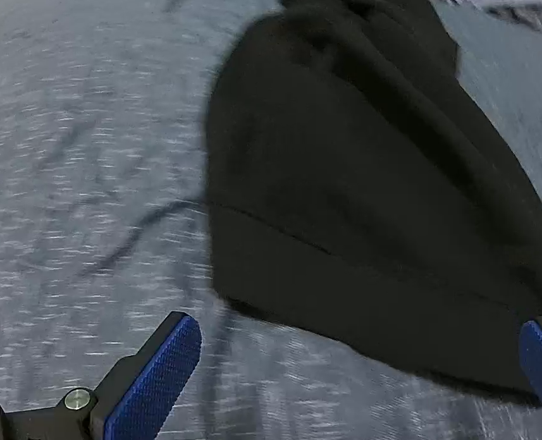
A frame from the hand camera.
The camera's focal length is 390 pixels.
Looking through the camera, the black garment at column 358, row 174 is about 24.4 cm away.
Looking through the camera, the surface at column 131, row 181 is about 27.3 cm away.
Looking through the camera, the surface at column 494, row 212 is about 21.8 cm away.
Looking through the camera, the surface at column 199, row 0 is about 43.4 cm away.
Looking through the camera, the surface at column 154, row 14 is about 40.6 cm away.
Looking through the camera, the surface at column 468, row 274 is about 21.5 cm away.
